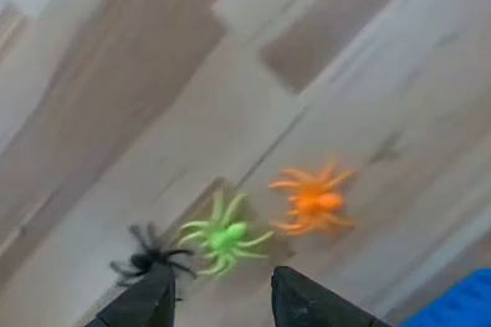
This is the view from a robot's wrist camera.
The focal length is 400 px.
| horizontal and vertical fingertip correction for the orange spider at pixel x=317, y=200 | 3.7 cm to the right and 0.9 cm up. |
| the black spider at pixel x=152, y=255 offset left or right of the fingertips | 2.6 cm to the left. |
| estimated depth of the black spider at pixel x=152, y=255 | 16.1 cm. |
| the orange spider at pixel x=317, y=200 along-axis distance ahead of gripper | 4.8 cm. |
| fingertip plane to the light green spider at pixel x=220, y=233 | 4.9 cm. |
